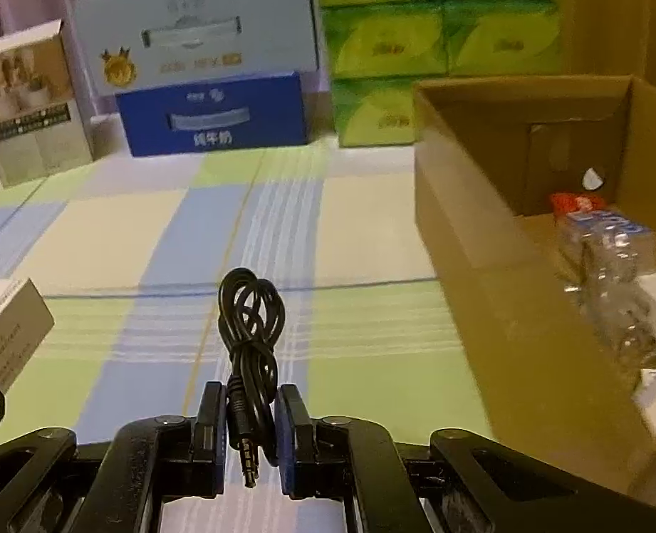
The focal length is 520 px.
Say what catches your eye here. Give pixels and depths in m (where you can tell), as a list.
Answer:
- crushed plastic bottle (607, 247): 0.293 m
- open cardboard carton (486, 233): 0.261 m
- coiled black audio cable (251, 318)

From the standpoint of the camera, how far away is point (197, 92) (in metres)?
0.583

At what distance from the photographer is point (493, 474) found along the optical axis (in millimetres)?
81

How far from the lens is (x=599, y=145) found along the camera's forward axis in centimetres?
42.7

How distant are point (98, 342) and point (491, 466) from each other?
35.1 centimetres

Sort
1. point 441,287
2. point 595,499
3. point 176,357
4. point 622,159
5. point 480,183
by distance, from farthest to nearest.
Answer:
point 622,159, point 441,287, point 176,357, point 480,183, point 595,499

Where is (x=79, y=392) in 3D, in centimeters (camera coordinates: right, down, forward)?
(-16.8, 8.7, 32.9)

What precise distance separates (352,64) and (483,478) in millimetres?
532

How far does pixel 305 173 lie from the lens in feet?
1.839

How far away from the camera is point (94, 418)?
1.018ft

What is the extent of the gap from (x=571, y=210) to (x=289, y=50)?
1.109ft

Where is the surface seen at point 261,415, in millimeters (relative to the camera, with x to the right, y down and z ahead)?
(-15, 36, 125)

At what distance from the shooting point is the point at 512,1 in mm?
488

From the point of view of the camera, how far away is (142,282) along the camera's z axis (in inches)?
16.93

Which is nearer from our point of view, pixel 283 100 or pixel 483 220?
pixel 483 220

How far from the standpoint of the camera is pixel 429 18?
510mm

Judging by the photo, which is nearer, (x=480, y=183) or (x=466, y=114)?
(x=480, y=183)

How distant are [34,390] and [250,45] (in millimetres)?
418
